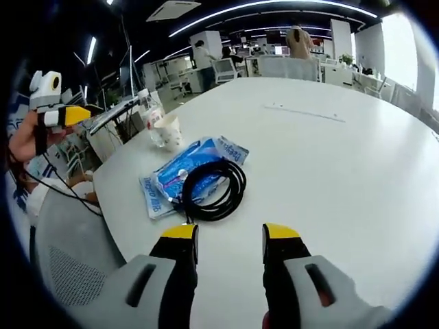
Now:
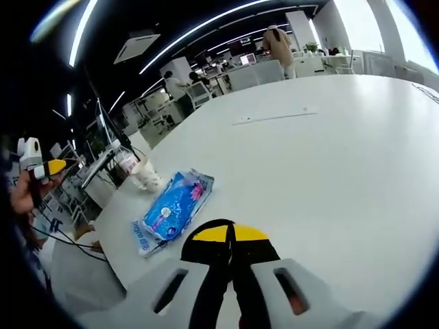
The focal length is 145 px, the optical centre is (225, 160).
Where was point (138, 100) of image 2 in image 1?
[161, 62]
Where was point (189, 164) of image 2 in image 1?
[216, 131]
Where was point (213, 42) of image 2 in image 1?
[251, 25]
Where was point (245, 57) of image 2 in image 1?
[280, 48]
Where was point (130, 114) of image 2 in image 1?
[149, 73]
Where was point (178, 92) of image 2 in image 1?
[204, 63]
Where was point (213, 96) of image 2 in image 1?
[238, 75]
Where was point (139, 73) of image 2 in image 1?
[168, 36]
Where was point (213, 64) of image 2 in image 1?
[244, 46]
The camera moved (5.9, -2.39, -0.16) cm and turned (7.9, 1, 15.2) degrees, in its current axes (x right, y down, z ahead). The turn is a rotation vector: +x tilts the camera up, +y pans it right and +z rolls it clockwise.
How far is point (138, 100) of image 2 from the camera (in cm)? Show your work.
In image 1: (161, 62)
Lens distortion: too large to triangulate
Depth: about 448.2 cm
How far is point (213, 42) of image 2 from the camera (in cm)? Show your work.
In image 1: (251, 25)
Lens distortion: too large to triangulate
Depth: about 495.9 cm
